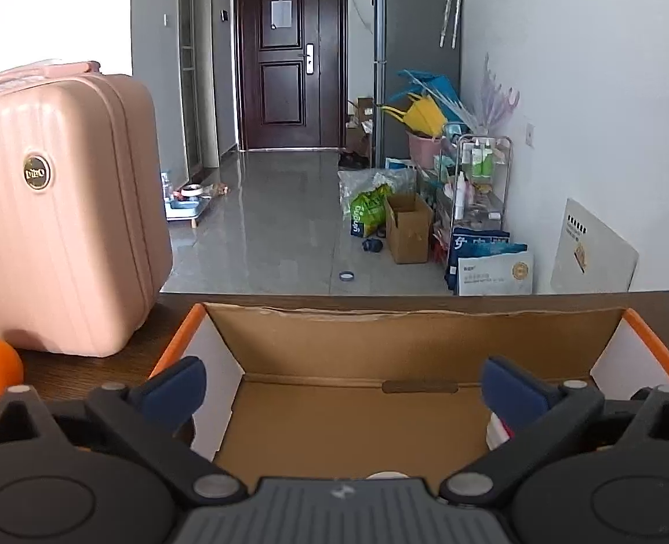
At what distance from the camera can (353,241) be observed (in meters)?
2.46

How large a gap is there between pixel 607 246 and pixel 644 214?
17.4 cm

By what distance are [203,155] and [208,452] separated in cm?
381.9

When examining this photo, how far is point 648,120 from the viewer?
80.4 centimetres

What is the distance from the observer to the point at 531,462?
0.213ft

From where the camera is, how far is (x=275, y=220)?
280.3 centimetres

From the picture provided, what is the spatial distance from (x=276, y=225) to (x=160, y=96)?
4.017 feet

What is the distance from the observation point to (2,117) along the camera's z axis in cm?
22.6

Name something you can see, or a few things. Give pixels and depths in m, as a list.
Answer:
- open cardboard box (405, 343): 0.306 m
- pink suitcase (29, 214): 0.263 m

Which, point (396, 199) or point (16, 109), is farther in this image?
point (396, 199)

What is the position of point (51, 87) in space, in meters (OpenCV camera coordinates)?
(-0.196, -0.124, 0.233)

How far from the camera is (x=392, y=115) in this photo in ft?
8.37

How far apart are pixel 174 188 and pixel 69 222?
294.3cm

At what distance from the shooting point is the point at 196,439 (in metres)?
0.24

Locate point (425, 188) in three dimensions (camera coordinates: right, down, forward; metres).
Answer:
(0.501, -0.461, 2.335)

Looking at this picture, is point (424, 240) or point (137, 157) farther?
point (424, 240)

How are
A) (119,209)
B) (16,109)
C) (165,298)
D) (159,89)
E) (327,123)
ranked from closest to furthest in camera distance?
1. (16,109)
2. (119,209)
3. (165,298)
4. (159,89)
5. (327,123)

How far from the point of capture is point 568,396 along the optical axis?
3.57 inches
